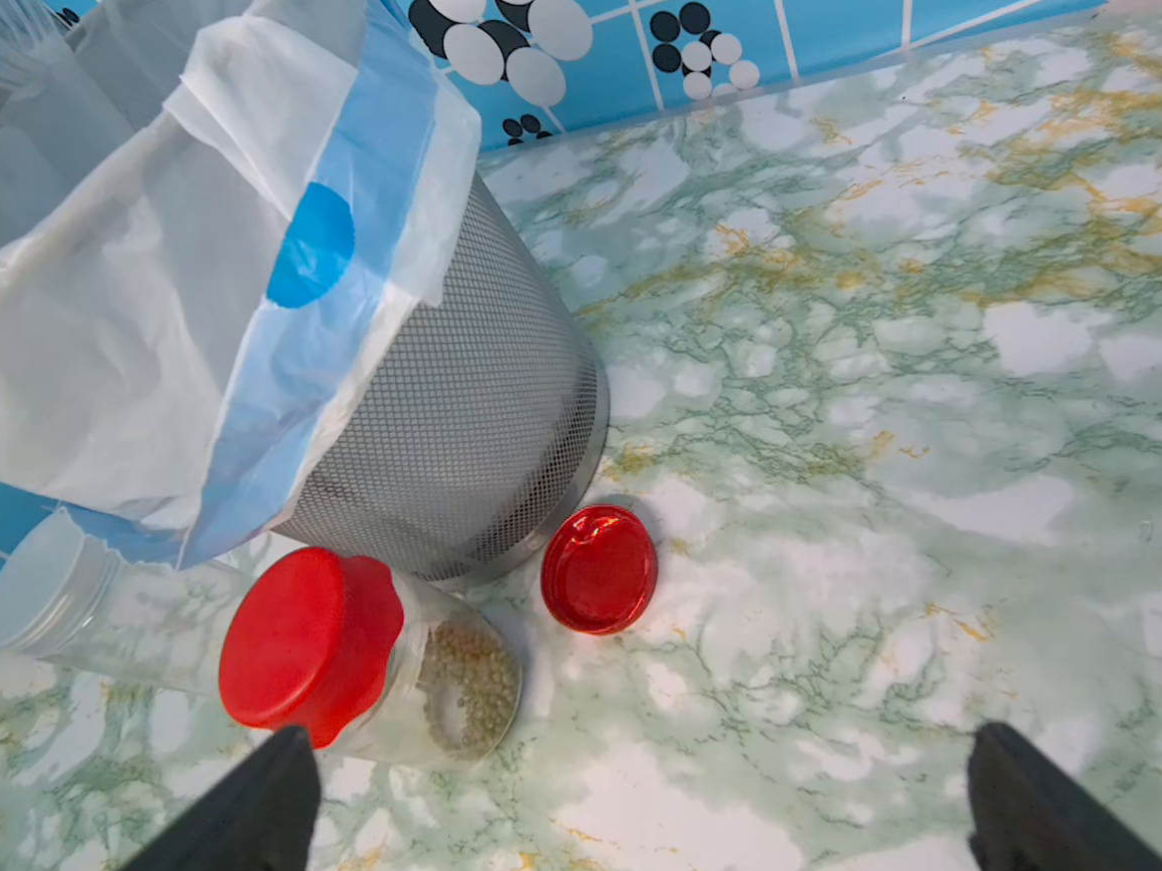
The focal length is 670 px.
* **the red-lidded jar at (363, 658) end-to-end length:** 0.136 meters.
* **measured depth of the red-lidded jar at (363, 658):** 0.263 meters.
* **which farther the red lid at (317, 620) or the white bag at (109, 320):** The red lid.
